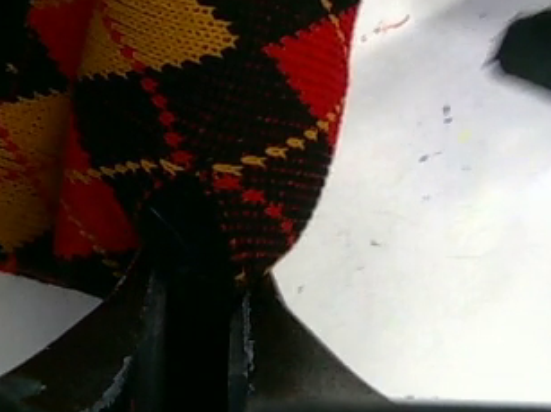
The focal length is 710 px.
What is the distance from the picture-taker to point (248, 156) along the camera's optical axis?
11.2 cm

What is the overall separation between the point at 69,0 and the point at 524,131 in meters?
0.180

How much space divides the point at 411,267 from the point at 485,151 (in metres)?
0.048

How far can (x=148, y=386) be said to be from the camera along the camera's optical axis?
0.079 m

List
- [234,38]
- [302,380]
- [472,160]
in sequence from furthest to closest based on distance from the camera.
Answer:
1. [472,160]
2. [234,38]
3. [302,380]

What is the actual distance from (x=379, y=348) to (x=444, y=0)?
11.1 cm

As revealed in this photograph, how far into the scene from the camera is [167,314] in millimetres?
104

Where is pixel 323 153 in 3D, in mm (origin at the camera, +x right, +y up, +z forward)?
(8, 9, 121)

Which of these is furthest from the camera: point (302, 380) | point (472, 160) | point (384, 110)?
point (472, 160)

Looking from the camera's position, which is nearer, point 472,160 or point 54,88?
point 54,88

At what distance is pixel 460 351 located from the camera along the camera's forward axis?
259 mm

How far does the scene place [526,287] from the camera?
0.276 meters

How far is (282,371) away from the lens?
0.082m

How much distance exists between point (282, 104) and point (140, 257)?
0.035m

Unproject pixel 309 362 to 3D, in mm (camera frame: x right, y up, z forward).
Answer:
(4, -19, 86)

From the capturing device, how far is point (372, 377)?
0.231 metres

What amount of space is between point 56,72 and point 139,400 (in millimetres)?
71

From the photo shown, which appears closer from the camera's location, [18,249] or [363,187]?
[18,249]

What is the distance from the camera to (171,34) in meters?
0.109

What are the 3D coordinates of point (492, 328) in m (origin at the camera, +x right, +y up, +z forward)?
(0.081, -0.046, 0.268)

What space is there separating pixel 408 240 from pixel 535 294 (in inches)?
3.33

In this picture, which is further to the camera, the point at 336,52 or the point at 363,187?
the point at 363,187

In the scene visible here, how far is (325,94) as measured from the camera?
118 millimetres
